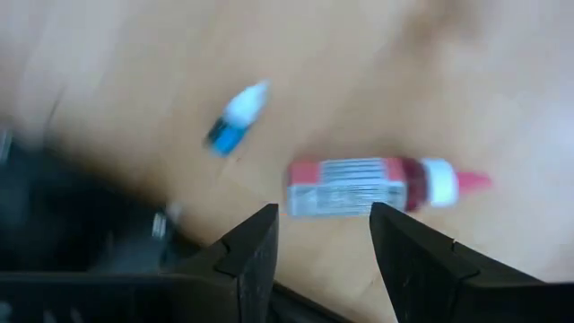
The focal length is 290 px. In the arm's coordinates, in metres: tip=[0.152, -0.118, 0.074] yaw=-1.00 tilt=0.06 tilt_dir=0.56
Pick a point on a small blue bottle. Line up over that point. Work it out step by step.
Small blue bottle: at (235, 120)
Spot straight below the gripper: (305, 155)
Gap right in the picture ≈ -0.044 m
Gap up in the picture ≈ 0.024 m
Picture right, in the arm's axes = (cos(yaw), sin(yaw)) = (cos(-1.00), sin(-1.00)) = (0.540, -0.841)
Picture up, in the arm's axes = (-sin(yaw), cos(yaw)) = (0.841, 0.540)
Move = gap right × picture right + gap up × picture up = -0.044 × (0.540, -0.841) + 0.024 × (0.841, 0.540) = (-0.004, 0.050) m
Goal = tip + move = (0.152, -0.118) + (-0.004, 0.050) = (0.148, -0.068) m
Distance to move = √((-0.004)² + 0.050²) = 0.050 m
Lined up before moving (within 0.02 m)? 0.050 ≥ 0.02, so no
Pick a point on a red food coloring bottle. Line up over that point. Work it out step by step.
Red food coloring bottle: at (349, 187)
Spot straight below the gripper: (305, 155)
Gap right in the picture ≈ 0.024 m
Gap up in the picture ≈ -0.012 m
Picture right, in the arm's axes = (cos(yaw), sin(yaw)) = (cos(-1.00), sin(-1.00)) = (0.540, -0.841)
Picture up, in the arm's axes = (-sin(yaw), cos(yaw)) = (0.841, 0.540)
Move = gap right × picture right + gap up × picture up = 0.024 × (0.540, -0.841) + (-0.012) × (0.841, 0.540) = (0.003, -0.027) m
Goal = tip + move = (0.152, -0.118) + (0.003, -0.027) = (0.155, -0.145) m
Distance to move = √(0.003² + (-0.027)²) = 0.027 m
Lined up before moving (within 0.02 m)? 0.027 ≥ 0.02, so no
